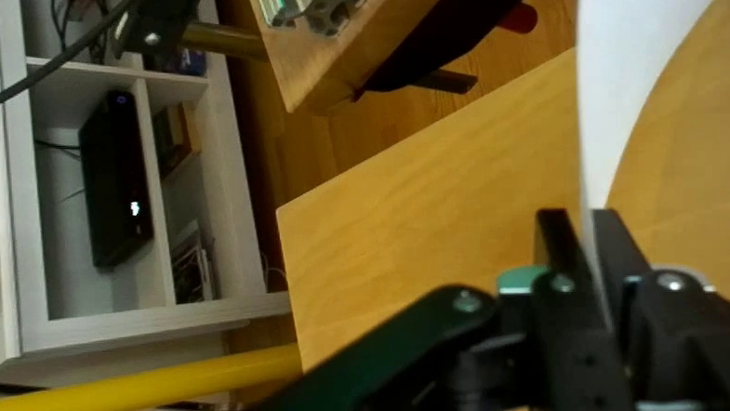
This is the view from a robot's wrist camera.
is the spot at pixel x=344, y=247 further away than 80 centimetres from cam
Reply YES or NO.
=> NO
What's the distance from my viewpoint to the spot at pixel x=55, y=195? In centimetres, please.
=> The camera is 186.2 centimetres from the spot at pixel x=55, y=195.
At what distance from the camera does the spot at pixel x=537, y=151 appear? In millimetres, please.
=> It's 225 millimetres away.
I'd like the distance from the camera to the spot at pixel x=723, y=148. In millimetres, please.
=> Approximately 169 millimetres.
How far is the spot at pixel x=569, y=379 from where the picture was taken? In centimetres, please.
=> Estimated at 9.1 centimetres.
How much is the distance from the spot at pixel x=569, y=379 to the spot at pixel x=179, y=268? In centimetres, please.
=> Close to 206.6 centimetres.
